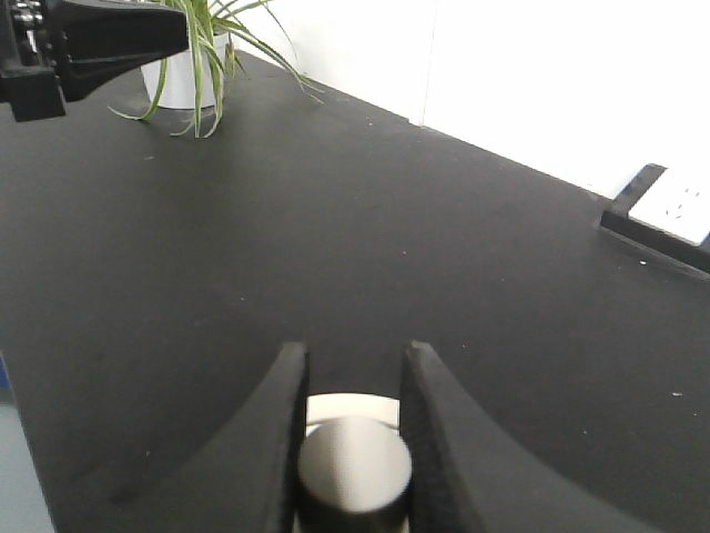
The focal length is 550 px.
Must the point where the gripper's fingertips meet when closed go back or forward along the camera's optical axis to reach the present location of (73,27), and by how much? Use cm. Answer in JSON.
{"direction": "forward", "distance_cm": 15.4}

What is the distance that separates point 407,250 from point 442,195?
167 millimetres

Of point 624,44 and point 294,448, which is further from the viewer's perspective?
point 624,44

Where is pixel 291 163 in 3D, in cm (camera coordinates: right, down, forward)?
(-9.6, -13.2, 84.7)

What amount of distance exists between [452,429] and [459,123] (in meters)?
0.935

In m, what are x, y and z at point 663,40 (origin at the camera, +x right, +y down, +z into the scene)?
(0.375, -0.251, 0.663)

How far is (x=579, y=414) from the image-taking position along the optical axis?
0.431 meters

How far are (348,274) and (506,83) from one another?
0.470 meters

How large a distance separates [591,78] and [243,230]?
1.680 feet

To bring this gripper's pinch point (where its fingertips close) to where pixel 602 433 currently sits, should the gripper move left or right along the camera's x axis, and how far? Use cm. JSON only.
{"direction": "right", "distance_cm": 18.8}

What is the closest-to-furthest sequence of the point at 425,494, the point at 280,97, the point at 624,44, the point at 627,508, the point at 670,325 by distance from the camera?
the point at 425,494 < the point at 627,508 < the point at 670,325 < the point at 624,44 < the point at 280,97

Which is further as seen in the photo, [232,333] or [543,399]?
[232,333]

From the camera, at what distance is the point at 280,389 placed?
9.4cm

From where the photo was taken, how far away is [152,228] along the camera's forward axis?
66.0 centimetres

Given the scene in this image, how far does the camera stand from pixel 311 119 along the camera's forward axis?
1037 millimetres

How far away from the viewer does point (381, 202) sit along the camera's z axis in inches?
29.35

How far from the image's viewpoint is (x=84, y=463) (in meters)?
0.375

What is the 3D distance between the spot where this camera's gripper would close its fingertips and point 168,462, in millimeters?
311

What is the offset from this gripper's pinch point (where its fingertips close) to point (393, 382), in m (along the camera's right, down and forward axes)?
(0.033, 0.081, 0.333)

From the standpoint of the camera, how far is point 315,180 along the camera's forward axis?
0.799 m

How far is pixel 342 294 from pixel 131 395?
21.6 cm

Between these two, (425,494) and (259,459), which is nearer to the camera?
(259,459)

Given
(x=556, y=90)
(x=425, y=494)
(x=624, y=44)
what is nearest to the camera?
(x=425, y=494)

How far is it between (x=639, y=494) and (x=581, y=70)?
1.900 feet

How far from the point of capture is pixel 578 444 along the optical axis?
0.405 metres

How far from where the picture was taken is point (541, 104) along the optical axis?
0.825m

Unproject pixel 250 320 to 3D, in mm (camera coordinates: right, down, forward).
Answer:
(-97, 68, 515)
